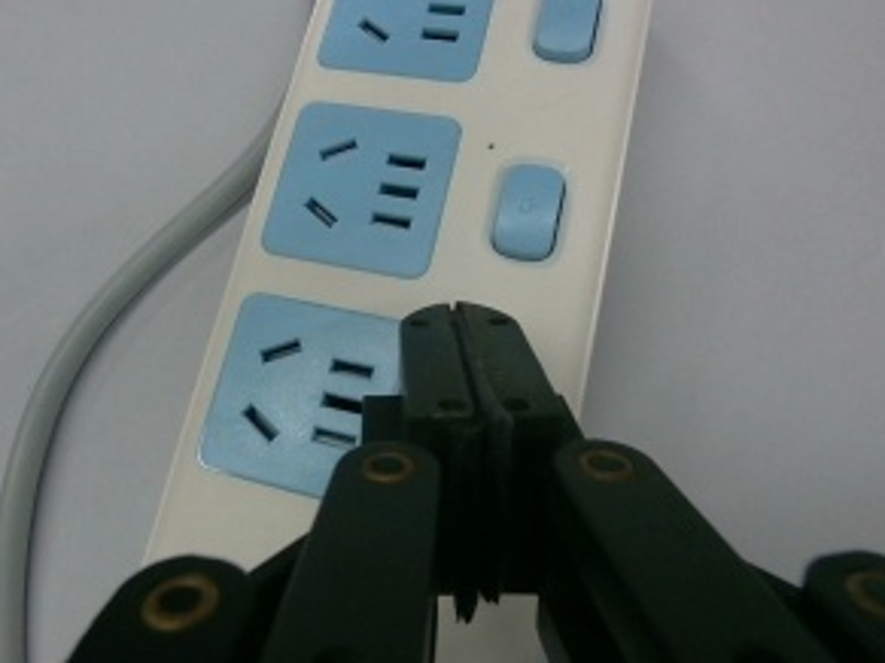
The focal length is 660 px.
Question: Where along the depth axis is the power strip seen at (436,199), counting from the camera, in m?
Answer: roughly 0.126 m

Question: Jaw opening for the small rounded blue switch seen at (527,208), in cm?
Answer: roughly 1.1 cm

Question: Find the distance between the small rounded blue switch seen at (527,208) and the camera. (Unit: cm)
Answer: roughly 12.1 cm

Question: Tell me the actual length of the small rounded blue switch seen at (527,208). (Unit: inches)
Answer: roughly 0.7 in

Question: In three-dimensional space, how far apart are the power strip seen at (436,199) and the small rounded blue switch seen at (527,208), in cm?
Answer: roughly 1.7 cm

